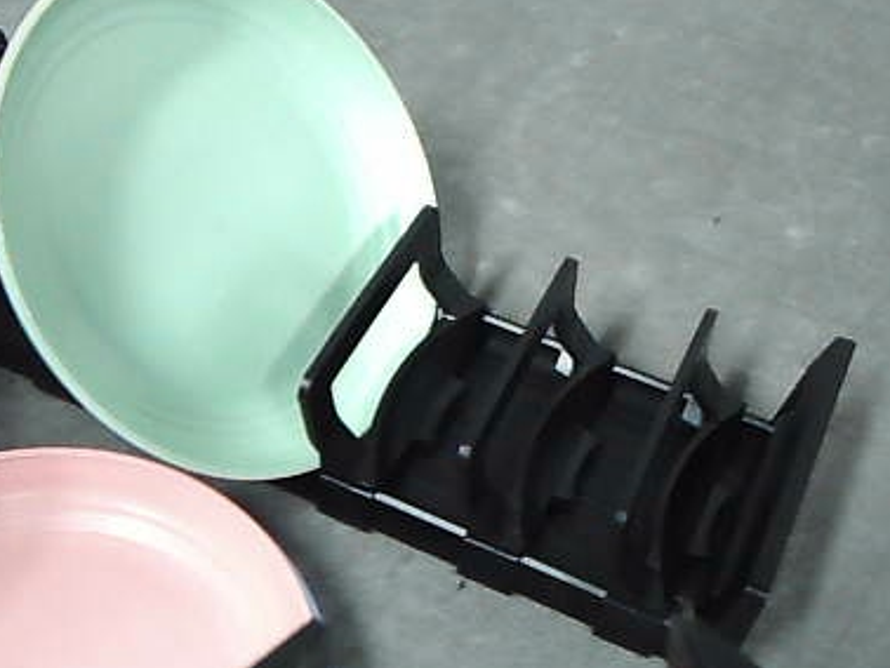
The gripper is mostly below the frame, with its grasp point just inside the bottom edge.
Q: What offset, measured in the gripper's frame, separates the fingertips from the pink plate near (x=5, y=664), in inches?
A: 6.9 inches left, 6.1 inches down and 8.6 inches forward
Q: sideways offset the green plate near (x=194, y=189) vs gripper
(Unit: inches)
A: 4.6 inches left
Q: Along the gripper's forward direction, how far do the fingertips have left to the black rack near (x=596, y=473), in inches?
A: 11.6 inches
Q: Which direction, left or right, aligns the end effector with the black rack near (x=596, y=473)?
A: Right
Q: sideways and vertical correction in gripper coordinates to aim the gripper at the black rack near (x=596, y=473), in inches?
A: 1.7 inches right and 4.6 inches down
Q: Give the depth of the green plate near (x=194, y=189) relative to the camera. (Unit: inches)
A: 16.2 inches
